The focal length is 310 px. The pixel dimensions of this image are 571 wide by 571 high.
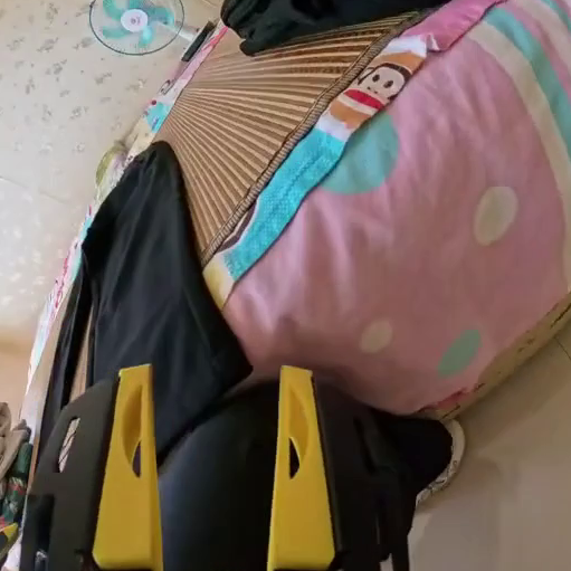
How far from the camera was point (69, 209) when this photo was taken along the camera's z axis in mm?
1487

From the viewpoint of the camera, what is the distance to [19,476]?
1.662ft

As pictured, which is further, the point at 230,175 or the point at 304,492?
the point at 230,175

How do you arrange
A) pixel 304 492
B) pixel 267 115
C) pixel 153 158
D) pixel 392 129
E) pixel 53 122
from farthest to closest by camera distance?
pixel 53 122 > pixel 153 158 > pixel 267 115 > pixel 392 129 > pixel 304 492

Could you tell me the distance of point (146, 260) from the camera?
357mm

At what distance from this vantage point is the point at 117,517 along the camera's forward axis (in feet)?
0.16

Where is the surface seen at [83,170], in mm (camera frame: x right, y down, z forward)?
(-996, -671, 1414)

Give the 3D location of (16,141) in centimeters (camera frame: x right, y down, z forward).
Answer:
(-126.1, -85.2, 117.3)

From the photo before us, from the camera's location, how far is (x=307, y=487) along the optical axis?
2.60 inches

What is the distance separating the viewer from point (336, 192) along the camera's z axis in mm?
184

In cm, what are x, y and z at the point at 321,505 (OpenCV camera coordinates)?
(1.1, 5.0, 6.2)

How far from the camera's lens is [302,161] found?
7.94 inches

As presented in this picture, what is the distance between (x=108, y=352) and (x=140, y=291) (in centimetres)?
8.7

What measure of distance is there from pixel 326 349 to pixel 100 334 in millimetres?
341

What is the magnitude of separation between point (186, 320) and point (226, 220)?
0.276 feet

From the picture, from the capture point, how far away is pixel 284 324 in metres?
0.20

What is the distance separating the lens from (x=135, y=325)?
30.0cm

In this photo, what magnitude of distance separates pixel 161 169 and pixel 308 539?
52.9 cm

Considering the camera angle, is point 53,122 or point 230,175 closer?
point 230,175

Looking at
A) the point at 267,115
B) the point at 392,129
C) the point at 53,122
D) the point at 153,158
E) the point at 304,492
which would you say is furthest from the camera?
the point at 53,122

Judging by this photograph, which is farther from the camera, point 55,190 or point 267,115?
point 55,190

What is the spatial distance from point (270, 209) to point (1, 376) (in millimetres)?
2400

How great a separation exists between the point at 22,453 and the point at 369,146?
0.98 meters
